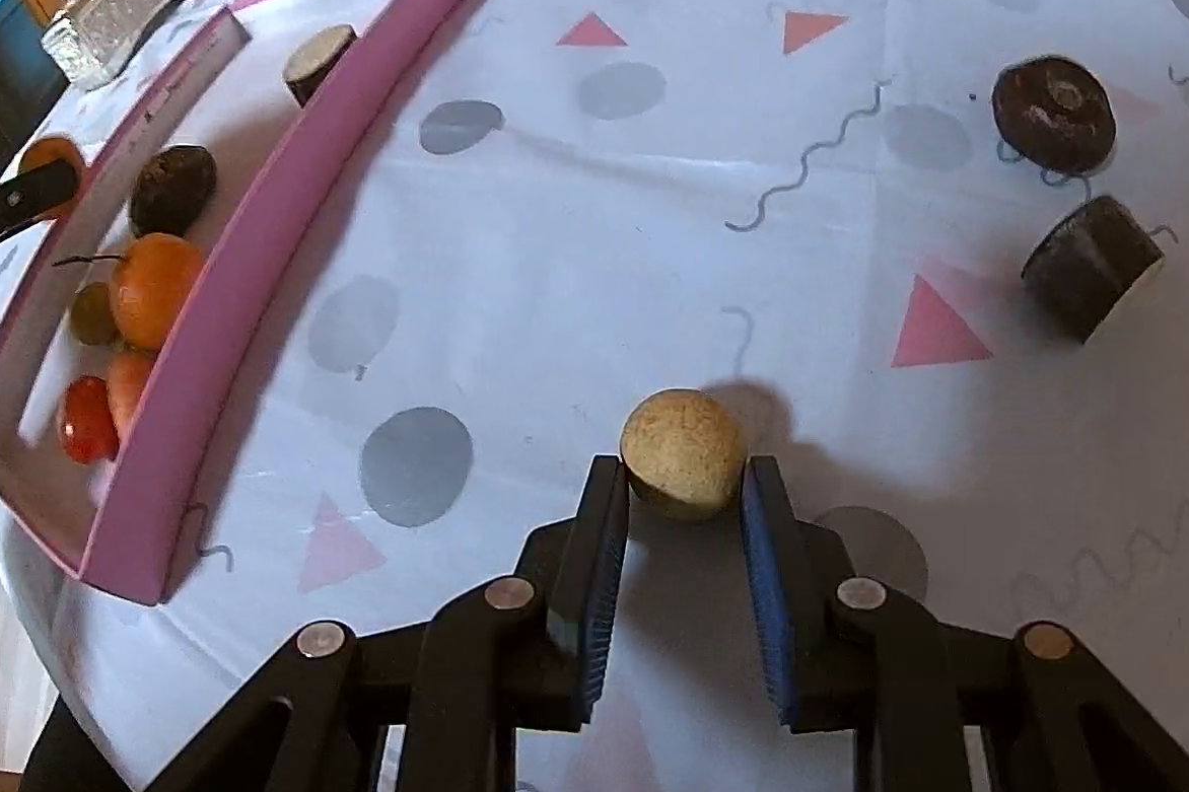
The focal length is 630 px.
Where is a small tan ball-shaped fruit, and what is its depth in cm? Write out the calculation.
Position in the image: (684, 454)
Edge pixels: (658, 392), (713, 515)
Size in the image = √((713 - 658)² + (515 - 392)²) = 135 px
Real size ≈ 2.6 cm
Depth = focal length · real size / size in the image = 630 · 2.6 / 135 = 12.1 cm
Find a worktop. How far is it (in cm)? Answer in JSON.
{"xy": [596, 229], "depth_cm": 17.3}
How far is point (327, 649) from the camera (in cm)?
6.3
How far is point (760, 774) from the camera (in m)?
0.095
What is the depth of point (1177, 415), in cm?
12.4
